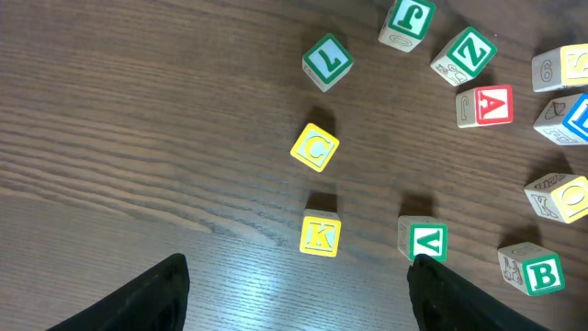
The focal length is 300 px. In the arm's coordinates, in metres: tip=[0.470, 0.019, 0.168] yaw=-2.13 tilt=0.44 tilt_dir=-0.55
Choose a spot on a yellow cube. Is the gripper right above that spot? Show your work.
Yellow cube: at (317, 143)
Where the gripper would land: (295, 200)
Gap right in the image ≈ 0.016 m
Gap up in the image ≈ 0.049 m
Image right, in the arm's axes = (cos(yaw), sin(yaw)) = (cos(-2.13), sin(-2.13)) = (-0.531, -0.848)
Image up, in the arm's axes = (-sin(yaw), cos(yaw)) = (0.848, -0.531)
Move = gap right × image right + gap up × image up = 0.016 × (-0.531, -0.848) + 0.049 × (0.848, -0.531) = (0.033, -0.040) m
Target = tip + move = (0.470, 0.019) + (0.033, -0.040) = (0.503, -0.021) m
Length of the move = √(0.033² + (-0.040)²) = 0.052 m
Lined up (within 0.02 m)? 0.052 ≥ 0.02, so no
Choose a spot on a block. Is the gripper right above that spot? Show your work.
Block: at (529, 262)
Where the gripper would land: (295, 200)
Gap right in the image ≈ 0.188 m
Gap up in the image ≈ -0.044 m
Image right, in the arm's axes = (cos(yaw), sin(yaw)) = (cos(-2.13), sin(-2.13)) = (-0.531, -0.848)
Image up, in the arm's axes = (-sin(yaw), cos(yaw)) = (0.848, -0.531)
Move = gap right × image right + gap up × image up = 0.188 × (-0.531, -0.848) + (-0.044) × (0.848, -0.531) = (-0.137, -0.136) m
Target = tip + move = (0.470, 0.019) + (-0.137, -0.136) = (0.333, -0.117) m
Length of the move = √((-0.137)² + (-0.136)²) = 0.193 m
Lined up (within 0.02 m)? 0.193 ≥ 0.02, so no
